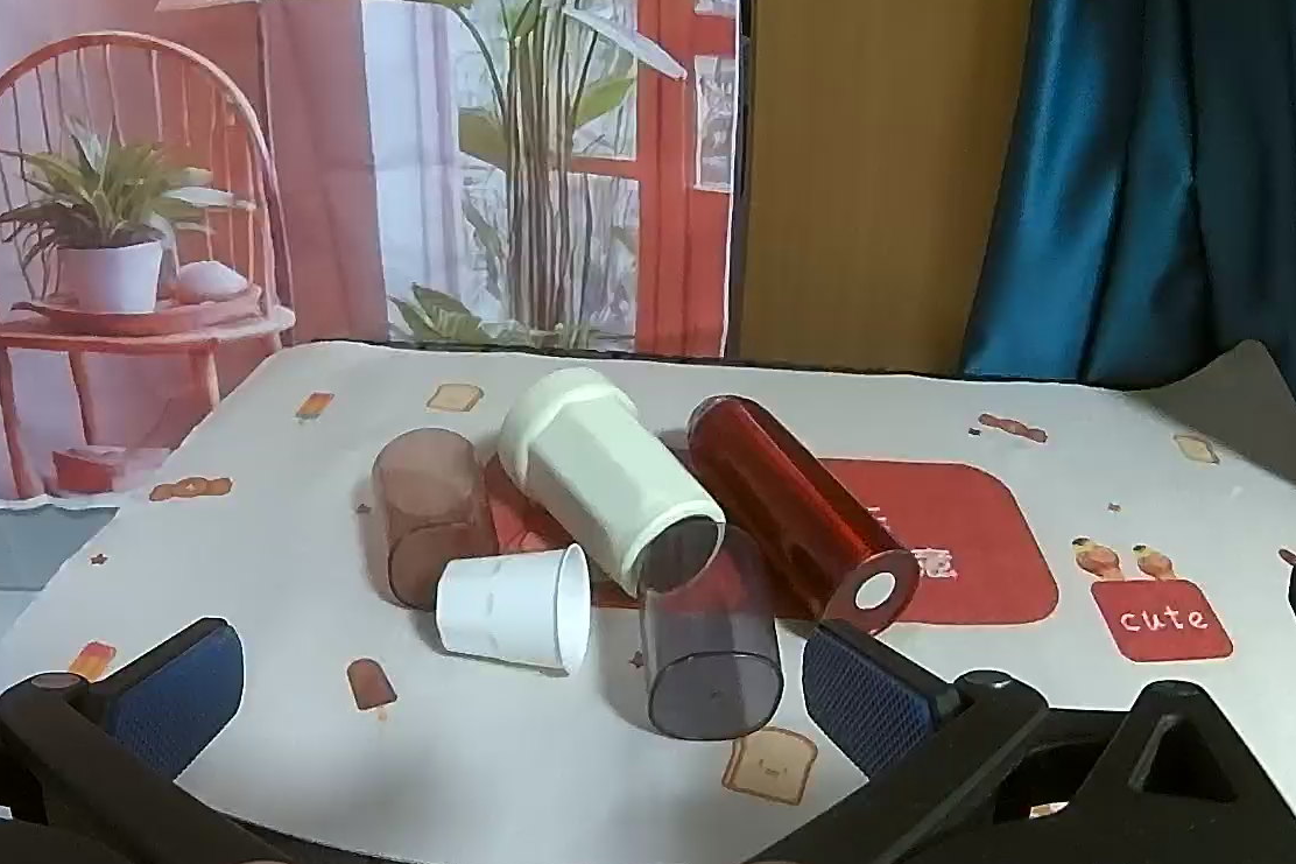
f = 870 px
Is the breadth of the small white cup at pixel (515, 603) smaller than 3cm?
No
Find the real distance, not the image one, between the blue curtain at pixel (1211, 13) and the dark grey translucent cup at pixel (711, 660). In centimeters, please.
60.0cm
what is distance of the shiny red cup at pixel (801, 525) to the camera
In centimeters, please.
46.6cm
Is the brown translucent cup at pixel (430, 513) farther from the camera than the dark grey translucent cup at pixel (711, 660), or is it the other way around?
The brown translucent cup
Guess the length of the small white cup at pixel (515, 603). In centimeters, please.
8.0cm
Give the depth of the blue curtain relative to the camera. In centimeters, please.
44.4cm
